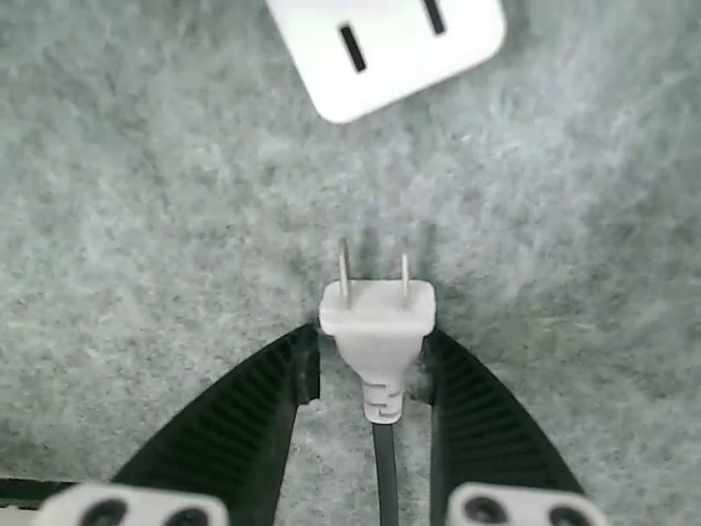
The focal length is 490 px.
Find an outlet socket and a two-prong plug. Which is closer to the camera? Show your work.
Outlet socket: pixel (383, 37), depth ≈ 6.9 cm
Two-prong plug: pixel (378, 312), depth ≈ 10.4 cm
Depths: 6.9 < 10.4
Closer: outlet socket
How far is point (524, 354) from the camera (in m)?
0.119
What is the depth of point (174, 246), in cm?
11.0
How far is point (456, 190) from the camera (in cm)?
10.0
